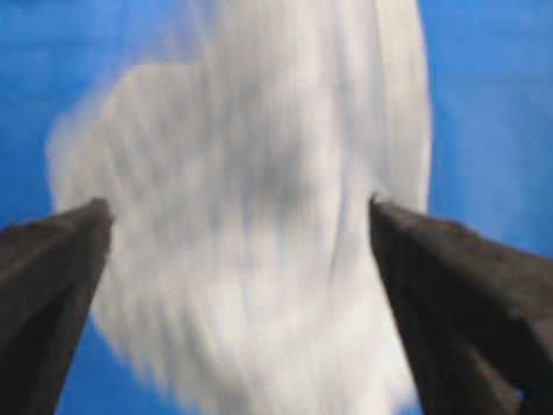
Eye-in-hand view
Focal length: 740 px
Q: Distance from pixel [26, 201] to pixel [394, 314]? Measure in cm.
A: 53
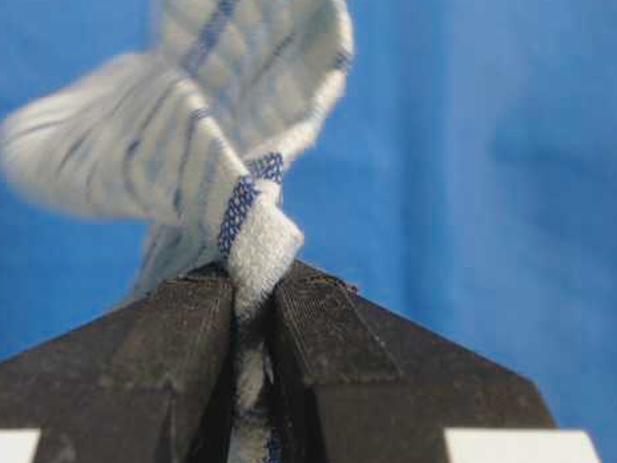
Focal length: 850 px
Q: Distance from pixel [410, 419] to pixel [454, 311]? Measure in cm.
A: 39
